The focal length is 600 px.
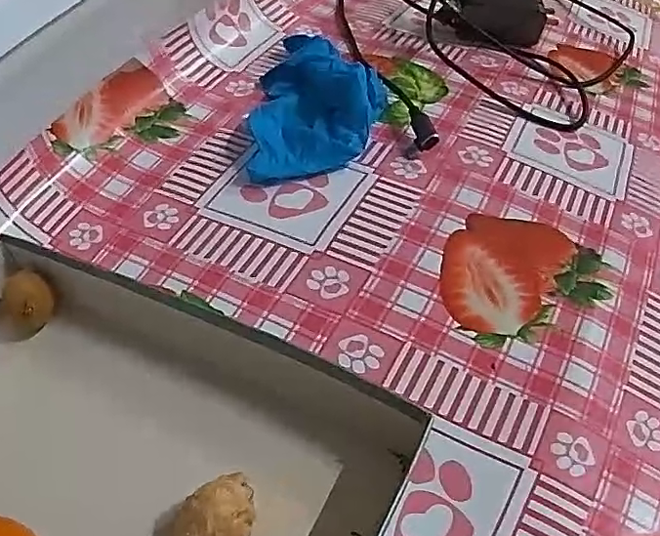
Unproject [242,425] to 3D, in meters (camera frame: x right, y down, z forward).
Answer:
(-0.034, 0.060, 0.224)

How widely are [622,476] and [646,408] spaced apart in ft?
0.121

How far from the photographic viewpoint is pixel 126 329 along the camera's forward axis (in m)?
0.246

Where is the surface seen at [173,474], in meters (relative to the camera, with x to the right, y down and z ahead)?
(-0.059, 0.077, 0.210)

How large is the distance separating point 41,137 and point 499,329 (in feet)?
0.830

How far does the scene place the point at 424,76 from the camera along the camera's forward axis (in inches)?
15.49

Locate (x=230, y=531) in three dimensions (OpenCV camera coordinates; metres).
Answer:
(-0.031, 0.084, 0.178)

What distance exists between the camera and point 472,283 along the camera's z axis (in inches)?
10.78

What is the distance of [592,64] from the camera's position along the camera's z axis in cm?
42.6

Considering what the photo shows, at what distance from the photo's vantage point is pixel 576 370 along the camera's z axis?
0.799 feet

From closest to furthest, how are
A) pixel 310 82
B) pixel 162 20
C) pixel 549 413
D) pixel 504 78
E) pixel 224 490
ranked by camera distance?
1. pixel 224 490
2. pixel 549 413
3. pixel 310 82
4. pixel 504 78
5. pixel 162 20

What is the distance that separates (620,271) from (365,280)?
13.1 centimetres

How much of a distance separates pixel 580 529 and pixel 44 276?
0.251 m

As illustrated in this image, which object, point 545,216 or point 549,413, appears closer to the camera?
point 549,413

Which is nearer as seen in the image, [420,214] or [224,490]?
[224,490]

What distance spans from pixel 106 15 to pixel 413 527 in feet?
6.234

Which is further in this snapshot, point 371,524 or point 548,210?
point 548,210

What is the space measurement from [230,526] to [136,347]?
0.321 feet

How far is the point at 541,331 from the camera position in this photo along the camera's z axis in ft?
0.845

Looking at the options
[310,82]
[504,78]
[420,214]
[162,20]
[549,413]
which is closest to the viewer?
[549,413]

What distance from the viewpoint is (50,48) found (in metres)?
1.578

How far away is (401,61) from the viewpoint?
408 millimetres

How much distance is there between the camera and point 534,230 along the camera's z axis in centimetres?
29.8
